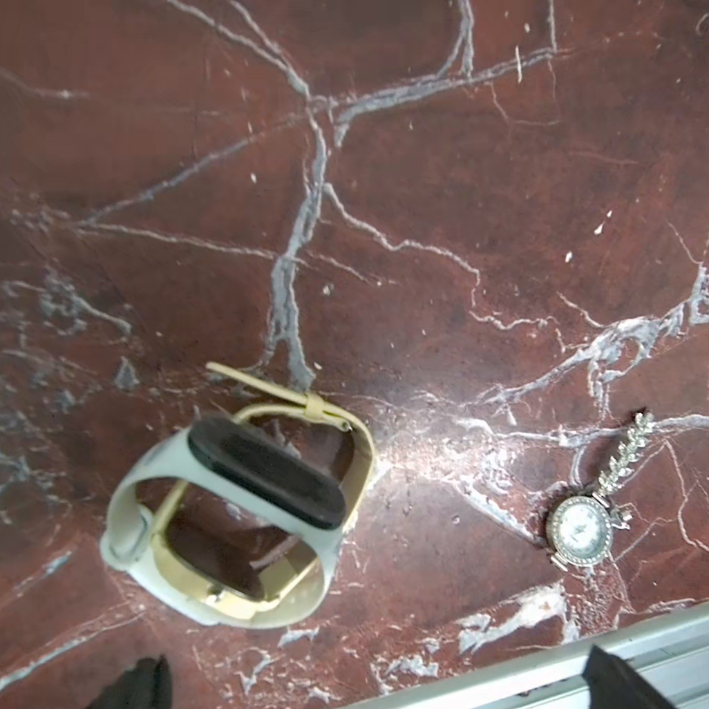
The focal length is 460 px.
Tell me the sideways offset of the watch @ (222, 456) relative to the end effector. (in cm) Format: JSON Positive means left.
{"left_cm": 3.8}
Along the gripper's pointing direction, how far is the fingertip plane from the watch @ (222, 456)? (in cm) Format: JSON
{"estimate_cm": 3.6}
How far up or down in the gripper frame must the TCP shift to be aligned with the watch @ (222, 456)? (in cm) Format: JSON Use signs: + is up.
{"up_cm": 2.7}
